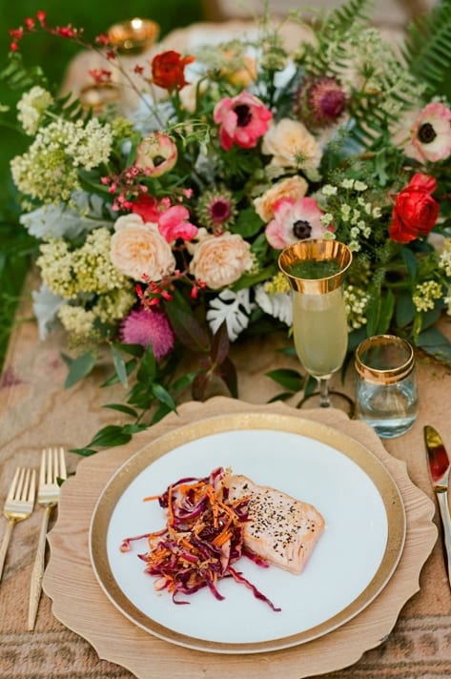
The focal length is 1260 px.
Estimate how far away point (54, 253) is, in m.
1.374
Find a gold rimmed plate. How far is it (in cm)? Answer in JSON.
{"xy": [284, 469], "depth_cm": 116.7}
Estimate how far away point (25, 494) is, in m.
1.199
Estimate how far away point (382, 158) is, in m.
1.349
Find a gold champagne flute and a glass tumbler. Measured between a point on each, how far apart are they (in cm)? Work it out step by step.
Gold champagne flute: pixel (318, 312), depth ≈ 117.6 cm
Glass tumbler: pixel (386, 384), depth ≈ 117.4 cm
Gap across the image ≈ 9.2 cm
Depth gap = 117.6 - 117.4 = 0.2 cm
Total distance = √(gap across the image² + depth gap²) = √(9.2² + 0.2²) = 9.2 cm
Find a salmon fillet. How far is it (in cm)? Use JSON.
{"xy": [277, 524], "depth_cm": 108.3}
